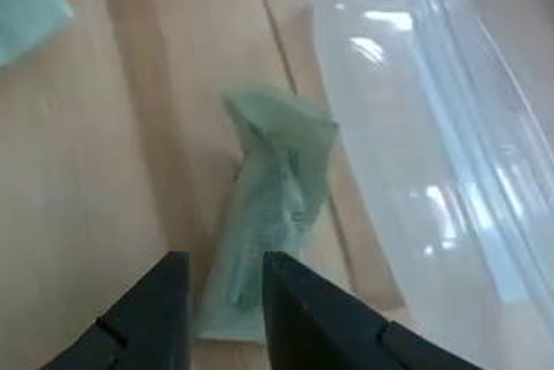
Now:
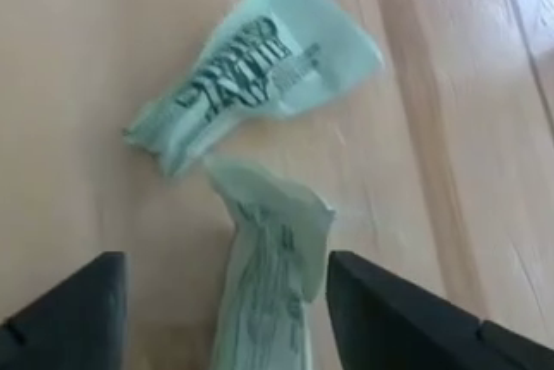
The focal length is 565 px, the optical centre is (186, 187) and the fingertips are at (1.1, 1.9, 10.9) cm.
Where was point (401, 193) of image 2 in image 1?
[119, 167]
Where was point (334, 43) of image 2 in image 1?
out of view
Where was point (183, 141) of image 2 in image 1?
out of view
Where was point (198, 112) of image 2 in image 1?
out of view
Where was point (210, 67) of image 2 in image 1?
out of view
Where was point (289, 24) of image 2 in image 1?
out of view
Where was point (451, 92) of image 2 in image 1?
[180, 51]
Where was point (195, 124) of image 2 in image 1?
out of view
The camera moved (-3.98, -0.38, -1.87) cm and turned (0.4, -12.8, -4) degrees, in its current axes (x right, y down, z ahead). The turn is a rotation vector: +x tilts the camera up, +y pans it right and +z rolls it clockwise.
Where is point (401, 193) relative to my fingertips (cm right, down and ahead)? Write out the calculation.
Same point in image 1: (119, 167)
Lens distortion: small
Without the rotation = (119, 167) rotated by (-0.4, 12.8, 4) degrees = (247, 171)
Shift in x = 247 - 401 = -154 px
Pixels from centre = 247 - 186 = 61 px
Depth = (focal length × move right - pixels from centre × move ahead) / shift = (565 × (-3.98) - 61 × (-1.87)) / (-154) = (-2248.7 - (-114.07)) / (-154) = -2134.63 / (-154) = 13.9 cm
Right of the camera = (x - centre x) × depth / focal length = (401 - 186) × 13.9 / 565 = 5.3 cm
Down from the camera = (y - centre y) × depth / focal length = (193 - 187) × 13.9 / 565 = 0.1 cm
From the fingertips = (right, down, depth) - fingertips = (5.3, 0.1, 13.9) - (1.1, 1.9, 10.9) = (4.2, -1.8, 3.0) cm
Between the fingers? no
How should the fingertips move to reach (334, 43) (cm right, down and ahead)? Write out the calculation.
Same point in image 1: out of view, so can't triangulate
Depth ≈ 12.9 cm
Right of the camera = (x - centre x) × depth / focal length = (334 - 186) × 12.9 / 565 = 3.4 cm
Down from the camera = (y - centre y) × depth / focal length = (43 - 187) × 12.9 / 565 = -3.3 cm
From the fingertips = (right, down, depth) - fingertips = (3.4, -3.3, 12.9) - (1.1, 1.9, 10.9) = (2.3, -5.2, 2.0) cm
Between the fingers? no
